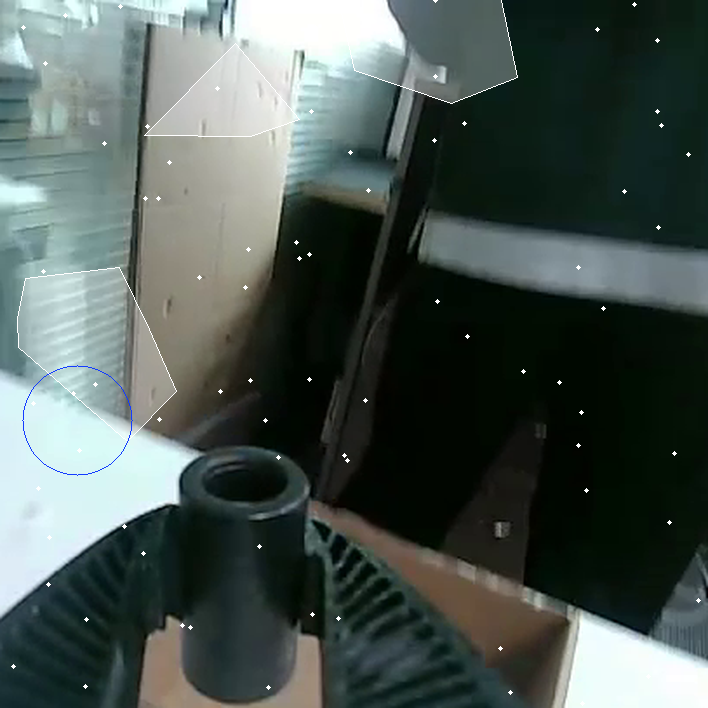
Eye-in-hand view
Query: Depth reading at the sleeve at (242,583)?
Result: Roughly 4.8 inches.
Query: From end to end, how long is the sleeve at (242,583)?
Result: It measures roughly 1.7 inches.
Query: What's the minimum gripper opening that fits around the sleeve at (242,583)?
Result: About 0.8 inches, judging by the image.
